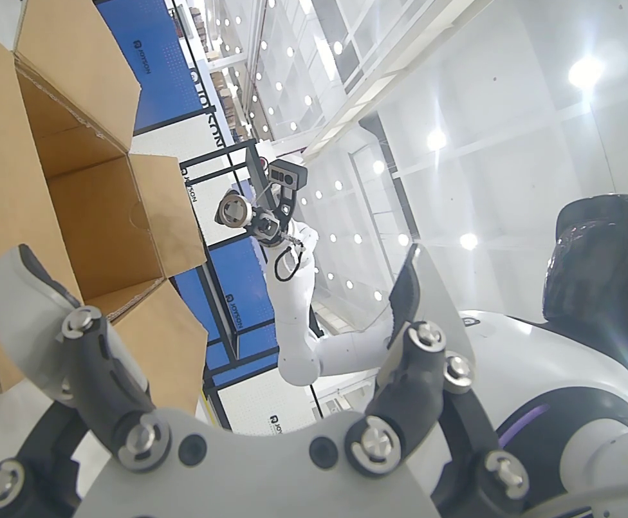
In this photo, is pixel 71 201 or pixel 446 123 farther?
pixel 446 123

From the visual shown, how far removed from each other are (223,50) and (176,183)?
23.640 feet

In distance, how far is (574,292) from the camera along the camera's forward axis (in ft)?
1.744

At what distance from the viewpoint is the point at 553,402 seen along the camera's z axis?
1.254ft

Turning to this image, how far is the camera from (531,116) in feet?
13.762

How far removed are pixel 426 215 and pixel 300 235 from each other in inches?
220.97

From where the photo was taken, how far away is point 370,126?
627.6 centimetres

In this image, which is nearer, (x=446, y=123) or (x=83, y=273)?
(x=83, y=273)

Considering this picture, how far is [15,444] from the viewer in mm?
272

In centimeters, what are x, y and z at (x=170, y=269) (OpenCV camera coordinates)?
(-24.9, 2.1, 51.0)

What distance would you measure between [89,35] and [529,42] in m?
5.349

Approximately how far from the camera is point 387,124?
5946 millimetres

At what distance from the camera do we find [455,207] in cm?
532.6

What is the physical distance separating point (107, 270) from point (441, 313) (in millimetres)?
534

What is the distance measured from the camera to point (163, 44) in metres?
2.700

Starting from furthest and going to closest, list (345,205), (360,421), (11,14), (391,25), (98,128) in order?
(345,205)
(391,25)
(11,14)
(98,128)
(360,421)

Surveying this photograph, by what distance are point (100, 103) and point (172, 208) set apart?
242mm

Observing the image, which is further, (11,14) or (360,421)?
(11,14)

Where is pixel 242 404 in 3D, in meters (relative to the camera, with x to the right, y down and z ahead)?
(-0.755, 1.555, 3.307)

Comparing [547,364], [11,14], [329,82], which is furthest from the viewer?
[329,82]

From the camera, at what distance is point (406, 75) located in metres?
5.352

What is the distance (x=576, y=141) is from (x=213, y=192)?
14.336 feet

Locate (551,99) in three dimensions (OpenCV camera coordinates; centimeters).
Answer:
(294.6, -196.7, 399.1)
